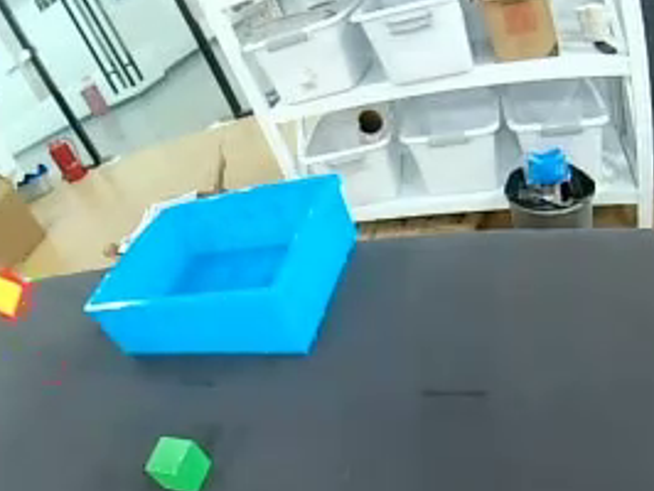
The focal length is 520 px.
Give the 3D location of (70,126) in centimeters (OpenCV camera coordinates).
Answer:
(-213.3, -111.7, 399.3)

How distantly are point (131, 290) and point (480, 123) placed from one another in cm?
124.7

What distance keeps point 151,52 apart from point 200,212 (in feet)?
11.427

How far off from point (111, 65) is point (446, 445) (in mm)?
4066

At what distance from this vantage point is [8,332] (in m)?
0.669

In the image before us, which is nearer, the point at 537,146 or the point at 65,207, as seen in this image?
the point at 537,146

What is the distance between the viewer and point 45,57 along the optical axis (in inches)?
144.28

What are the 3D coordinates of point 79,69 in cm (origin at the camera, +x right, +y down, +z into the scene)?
(-191.4, -151.0, 369.2)

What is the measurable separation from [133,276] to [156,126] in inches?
144.26

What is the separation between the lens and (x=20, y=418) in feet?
1.582

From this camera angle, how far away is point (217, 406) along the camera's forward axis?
39.7cm

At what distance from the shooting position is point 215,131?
3.534 meters

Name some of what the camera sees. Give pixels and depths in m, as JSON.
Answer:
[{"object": "green cube", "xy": [183, 462], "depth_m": 0.323}, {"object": "blue box", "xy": [217, 317], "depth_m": 0.411}]

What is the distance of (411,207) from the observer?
5.420 feet

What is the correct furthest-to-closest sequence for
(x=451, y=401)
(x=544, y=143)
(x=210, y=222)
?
(x=544, y=143), (x=210, y=222), (x=451, y=401)

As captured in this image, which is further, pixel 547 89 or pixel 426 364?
pixel 547 89

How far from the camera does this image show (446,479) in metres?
0.278

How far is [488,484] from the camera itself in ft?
0.870
